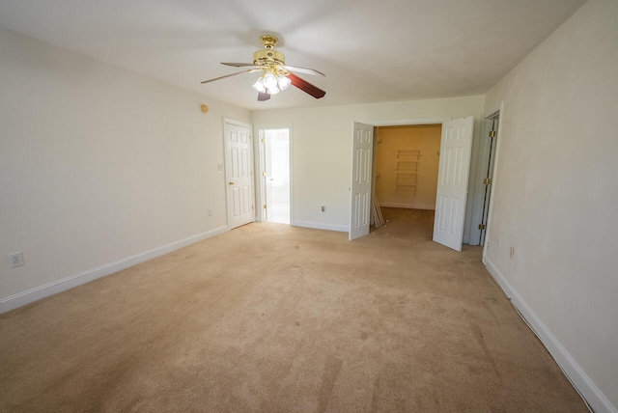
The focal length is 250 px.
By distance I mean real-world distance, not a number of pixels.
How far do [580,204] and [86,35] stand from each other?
3988 millimetres

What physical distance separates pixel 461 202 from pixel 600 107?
241 cm

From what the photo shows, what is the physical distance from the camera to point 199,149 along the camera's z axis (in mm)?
4137

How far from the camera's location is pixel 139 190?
10.8 ft

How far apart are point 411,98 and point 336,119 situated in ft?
4.37

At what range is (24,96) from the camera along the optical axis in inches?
88.7

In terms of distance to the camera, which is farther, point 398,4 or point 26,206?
point 26,206

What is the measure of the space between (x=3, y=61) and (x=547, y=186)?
4556mm

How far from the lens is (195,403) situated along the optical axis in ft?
4.64

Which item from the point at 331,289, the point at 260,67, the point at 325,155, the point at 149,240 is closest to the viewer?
the point at 260,67

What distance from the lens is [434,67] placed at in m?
2.80

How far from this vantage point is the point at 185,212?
401 cm

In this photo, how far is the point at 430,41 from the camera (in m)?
2.21

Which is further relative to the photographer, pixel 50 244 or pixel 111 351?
pixel 50 244

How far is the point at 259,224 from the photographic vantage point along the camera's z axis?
548cm

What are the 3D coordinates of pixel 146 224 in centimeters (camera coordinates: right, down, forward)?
(-219, 24, 340)

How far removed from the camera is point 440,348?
6.04 ft

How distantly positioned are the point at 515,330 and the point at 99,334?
331 centimetres

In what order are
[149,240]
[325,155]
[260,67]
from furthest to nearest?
[325,155] > [149,240] > [260,67]

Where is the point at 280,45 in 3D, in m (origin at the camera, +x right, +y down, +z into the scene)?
(-0.26, -1.47, 2.32)

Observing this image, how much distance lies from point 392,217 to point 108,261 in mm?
5499

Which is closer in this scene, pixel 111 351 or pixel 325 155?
pixel 111 351

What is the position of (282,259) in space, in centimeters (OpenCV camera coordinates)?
(-37, 73, 353)
